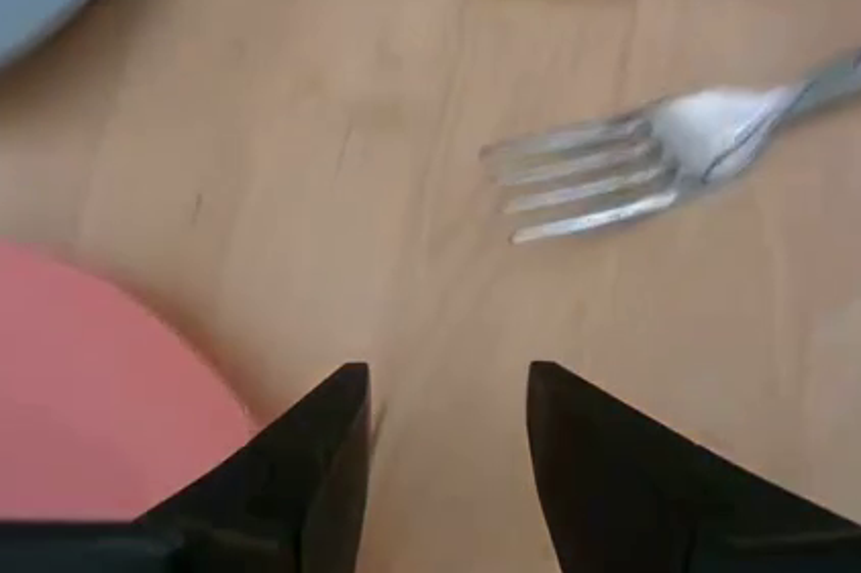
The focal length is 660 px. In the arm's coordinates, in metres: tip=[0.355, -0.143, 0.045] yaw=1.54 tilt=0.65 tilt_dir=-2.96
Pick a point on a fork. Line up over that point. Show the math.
Fork: pixel (682, 139)
Spot straight below the gripper: (458, 421)
Gap right in the picture ≈ 0.056 m
Gap up in the picture ≈ 0.064 m
Picture right, in the arm's axes = (cos(yaw), sin(yaw)) = (cos(1.54), sin(1.54)) = (0.031, 1.000)
Picture up, in the arm's axes = (-sin(yaw), cos(yaw)) = (-1.000, 0.031)
Move = gap right · picture right + gap up · picture up = 0.056 · (0.031, 1.000) + 0.064 · (-1.000, 0.031) = (-0.062, 0.058) m
Target = tip + move = (0.355, -0.143) + (-0.062, 0.058) = (0.293, -0.085) m
Distance to move = √((-0.062)² + 0.058²) = 0.085 m
Lined up before the move (within 0.02 m)? 0.085 ≥ 0.02, so no
